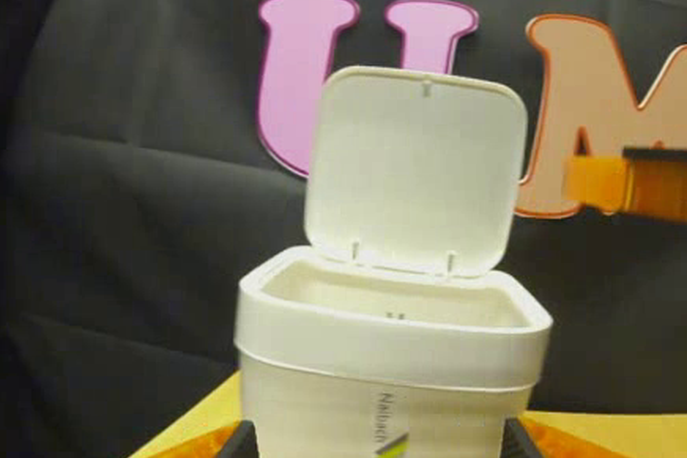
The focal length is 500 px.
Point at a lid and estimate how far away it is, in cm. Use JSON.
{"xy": [416, 169], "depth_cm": 44.4}
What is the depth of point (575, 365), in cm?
67.2
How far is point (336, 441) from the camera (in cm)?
28.1
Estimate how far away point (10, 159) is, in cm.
63.9
